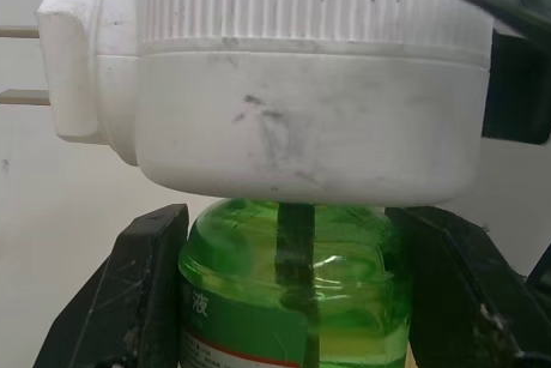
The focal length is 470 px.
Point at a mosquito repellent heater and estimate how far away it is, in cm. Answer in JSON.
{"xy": [304, 47], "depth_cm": 5.6}
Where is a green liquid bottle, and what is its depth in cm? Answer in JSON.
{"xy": [286, 329], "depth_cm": 6.8}
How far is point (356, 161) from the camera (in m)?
0.058
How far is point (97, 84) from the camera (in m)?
0.072
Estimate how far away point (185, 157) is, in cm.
6.3
